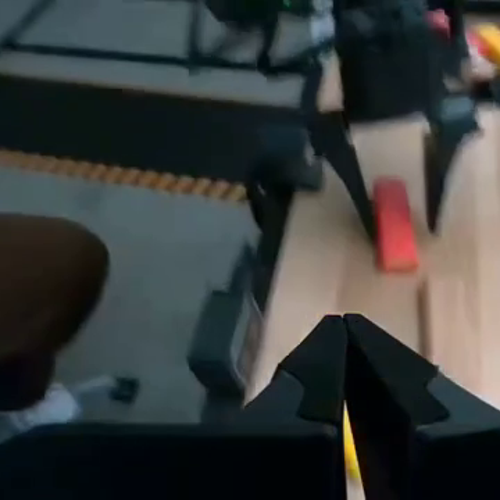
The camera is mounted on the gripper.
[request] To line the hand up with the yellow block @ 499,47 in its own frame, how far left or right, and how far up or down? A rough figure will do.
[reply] Right: 18 centimetres; up: 9 centimetres
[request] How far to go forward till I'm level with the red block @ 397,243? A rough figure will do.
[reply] 19 centimetres
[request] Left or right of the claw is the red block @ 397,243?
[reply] Right
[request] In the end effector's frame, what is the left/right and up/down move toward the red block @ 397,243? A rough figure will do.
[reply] Right: 5 centimetres; down: 5 centimetres
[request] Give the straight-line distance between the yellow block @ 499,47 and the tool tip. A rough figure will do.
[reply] 42 centimetres
